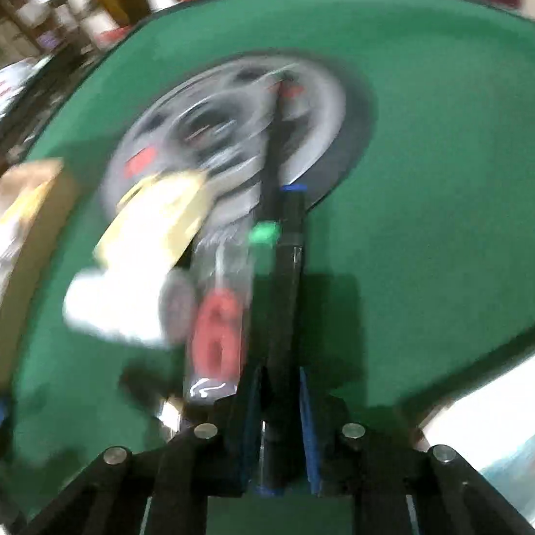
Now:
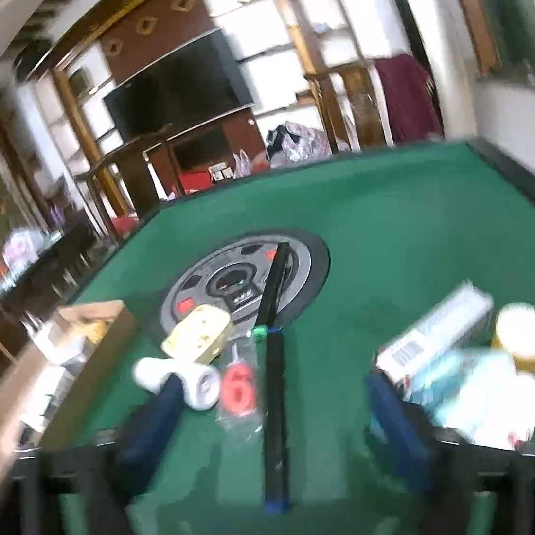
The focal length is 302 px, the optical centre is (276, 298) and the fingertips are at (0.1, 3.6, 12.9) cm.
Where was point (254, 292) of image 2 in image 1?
[245, 147]
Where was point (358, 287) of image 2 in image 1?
[412, 182]
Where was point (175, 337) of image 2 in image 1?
[116, 229]
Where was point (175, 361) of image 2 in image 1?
[111, 273]
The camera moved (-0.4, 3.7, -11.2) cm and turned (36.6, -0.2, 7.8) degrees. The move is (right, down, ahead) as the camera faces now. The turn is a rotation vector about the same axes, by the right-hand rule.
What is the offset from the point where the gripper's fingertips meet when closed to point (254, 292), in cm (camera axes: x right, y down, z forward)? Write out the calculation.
In image 1: (245, 147)
Lens distortion: too large to triangulate
Depth ≈ 31.2 cm
Right of the camera = (x - centre x) · depth / focal length = (254 - 276) · 31.2 / 302 = -2.3 cm
Down from the camera = (y - centre y) · depth / focal length = (292 - 298) · 31.2 / 302 = -0.6 cm
Offset = (right, down, depth) - fingertips = (-2.3, -0.6, 31.2) - (0.1, 3.6, 12.9) = (-2.4, -4.2, 18.3) cm
Between the fingers? no
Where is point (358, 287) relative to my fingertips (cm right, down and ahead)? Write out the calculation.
In image 1: (412, 182)
Lens distortion: too large to triangulate
Depth ≈ 26.8 cm
Right of the camera ≈ 7.5 cm
Down from the camera ≈ -1.0 cm
Offset = (right, down, depth) - fingertips = (7.5, -1.0, 26.8) - (0.1, 3.6, 12.9) = (7.4, -4.6, 13.9) cm
Between the fingers? no
